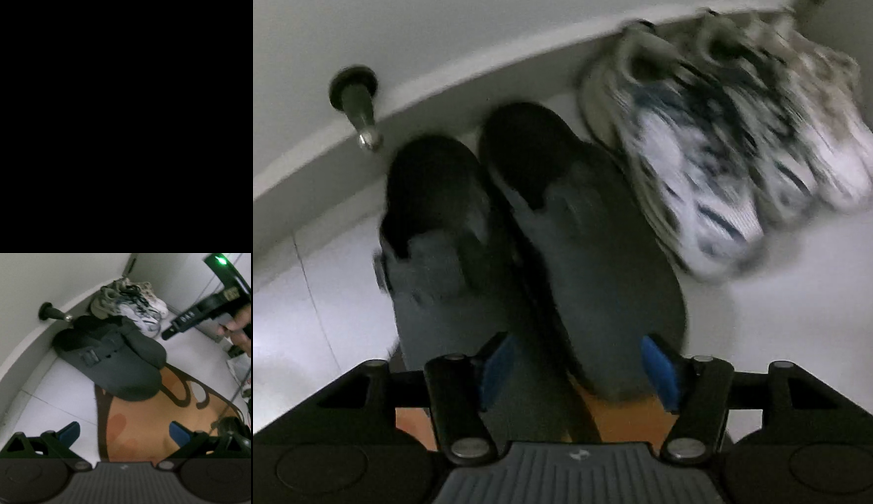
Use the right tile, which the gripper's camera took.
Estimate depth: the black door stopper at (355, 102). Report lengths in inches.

8.2 inches

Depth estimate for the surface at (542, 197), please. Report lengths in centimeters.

24.6 centimeters

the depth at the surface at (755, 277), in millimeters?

334 millimeters

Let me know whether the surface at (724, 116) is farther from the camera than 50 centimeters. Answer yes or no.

no

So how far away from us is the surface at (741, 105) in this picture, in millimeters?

264 millimeters

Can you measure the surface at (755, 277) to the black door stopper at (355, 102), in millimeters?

385 millimeters

